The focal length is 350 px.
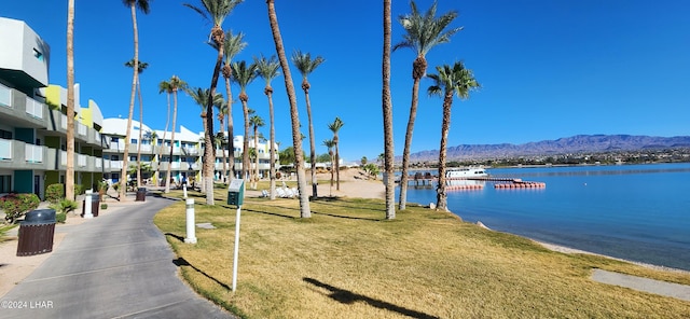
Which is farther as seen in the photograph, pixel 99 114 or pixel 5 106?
pixel 99 114

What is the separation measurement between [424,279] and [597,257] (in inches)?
298

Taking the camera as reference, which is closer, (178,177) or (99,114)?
(99,114)

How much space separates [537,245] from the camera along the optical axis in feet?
42.9

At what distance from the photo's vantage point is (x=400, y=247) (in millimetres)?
11664

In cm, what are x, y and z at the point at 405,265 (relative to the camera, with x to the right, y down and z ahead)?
(160, 278, 922)

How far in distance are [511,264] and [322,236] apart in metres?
6.48

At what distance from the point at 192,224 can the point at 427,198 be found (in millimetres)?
47069

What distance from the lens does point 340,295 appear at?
6730 millimetres

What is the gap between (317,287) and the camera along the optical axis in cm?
723

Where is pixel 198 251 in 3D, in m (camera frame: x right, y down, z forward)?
(-4.08, 2.57, 9.82)

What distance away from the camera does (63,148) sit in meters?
29.0

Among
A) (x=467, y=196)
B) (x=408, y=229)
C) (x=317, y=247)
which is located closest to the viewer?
(x=317, y=247)

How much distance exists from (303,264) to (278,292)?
2.31 metres

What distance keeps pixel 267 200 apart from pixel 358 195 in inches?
782

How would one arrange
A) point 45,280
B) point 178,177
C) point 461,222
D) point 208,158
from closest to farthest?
point 45,280
point 461,222
point 208,158
point 178,177

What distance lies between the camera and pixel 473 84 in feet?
83.5

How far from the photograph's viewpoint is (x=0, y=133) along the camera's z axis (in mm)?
20938

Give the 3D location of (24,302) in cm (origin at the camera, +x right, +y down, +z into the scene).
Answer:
(-553, 246, 606)

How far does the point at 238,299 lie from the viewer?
630 cm

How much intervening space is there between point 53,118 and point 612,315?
1206 inches

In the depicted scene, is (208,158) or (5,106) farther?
(208,158)

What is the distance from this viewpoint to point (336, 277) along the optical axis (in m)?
7.97
